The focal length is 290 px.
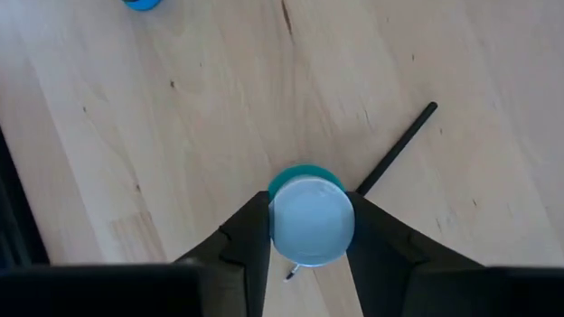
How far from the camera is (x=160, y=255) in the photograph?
206 millimetres

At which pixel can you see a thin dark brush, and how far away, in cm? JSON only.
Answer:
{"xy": [396, 148], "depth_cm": 17.7}

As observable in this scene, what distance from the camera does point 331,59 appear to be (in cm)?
18.1

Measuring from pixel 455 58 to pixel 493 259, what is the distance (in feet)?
0.40

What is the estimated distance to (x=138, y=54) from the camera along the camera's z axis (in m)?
0.20

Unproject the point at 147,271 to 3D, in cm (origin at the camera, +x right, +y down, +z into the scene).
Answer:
(-1.6, 1.3, 3.5)

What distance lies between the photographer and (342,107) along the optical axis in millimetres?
182

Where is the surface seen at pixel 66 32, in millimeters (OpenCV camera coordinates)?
(-155, -91, 208)

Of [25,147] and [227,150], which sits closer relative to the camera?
[227,150]

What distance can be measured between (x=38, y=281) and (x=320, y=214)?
2.66 inches

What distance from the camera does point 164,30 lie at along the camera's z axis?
197 mm

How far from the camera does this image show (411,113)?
6.93 inches

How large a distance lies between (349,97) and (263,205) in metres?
0.11

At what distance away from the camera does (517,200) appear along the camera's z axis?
0.17 m

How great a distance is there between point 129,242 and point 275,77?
6.09 inches

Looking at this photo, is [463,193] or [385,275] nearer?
[385,275]

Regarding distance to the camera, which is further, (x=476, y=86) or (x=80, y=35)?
(x=80, y=35)

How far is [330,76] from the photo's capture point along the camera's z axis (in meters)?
0.18
